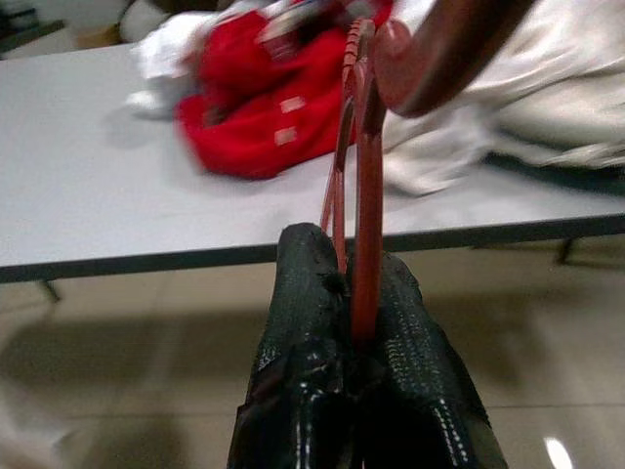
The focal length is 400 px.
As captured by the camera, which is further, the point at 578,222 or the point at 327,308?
the point at 578,222

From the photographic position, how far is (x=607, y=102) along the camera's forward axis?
24.9 centimetres

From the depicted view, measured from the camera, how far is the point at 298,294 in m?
0.07

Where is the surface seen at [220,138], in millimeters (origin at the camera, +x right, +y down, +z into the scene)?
(-71, -72, 299)

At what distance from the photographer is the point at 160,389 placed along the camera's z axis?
0.95 metres

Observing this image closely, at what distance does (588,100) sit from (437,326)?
263 millimetres

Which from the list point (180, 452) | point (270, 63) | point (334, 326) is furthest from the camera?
point (180, 452)

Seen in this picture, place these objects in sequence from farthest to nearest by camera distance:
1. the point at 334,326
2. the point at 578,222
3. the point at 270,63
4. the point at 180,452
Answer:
the point at 180,452, the point at 270,63, the point at 578,222, the point at 334,326

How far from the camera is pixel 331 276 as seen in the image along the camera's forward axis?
0.226 feet

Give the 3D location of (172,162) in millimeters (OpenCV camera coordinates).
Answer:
(-133, -65, 367)

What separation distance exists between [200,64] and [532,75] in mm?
273

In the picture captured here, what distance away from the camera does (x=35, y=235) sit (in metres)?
0.30

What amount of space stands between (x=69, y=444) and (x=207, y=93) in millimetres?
911

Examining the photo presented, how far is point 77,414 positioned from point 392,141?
3.390 feet

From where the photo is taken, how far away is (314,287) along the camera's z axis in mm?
66

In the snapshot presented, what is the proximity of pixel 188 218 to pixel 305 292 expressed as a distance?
24.4cm

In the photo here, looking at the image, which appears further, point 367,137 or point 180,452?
point 180,452

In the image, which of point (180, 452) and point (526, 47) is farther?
point (180, 452)

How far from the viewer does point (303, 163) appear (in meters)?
0.32

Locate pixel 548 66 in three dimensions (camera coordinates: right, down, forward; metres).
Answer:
(0.152, -0.108, 0.253)

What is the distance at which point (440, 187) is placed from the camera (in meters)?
0.26

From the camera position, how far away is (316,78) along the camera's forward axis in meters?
0.30

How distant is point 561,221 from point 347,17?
0.22 metres
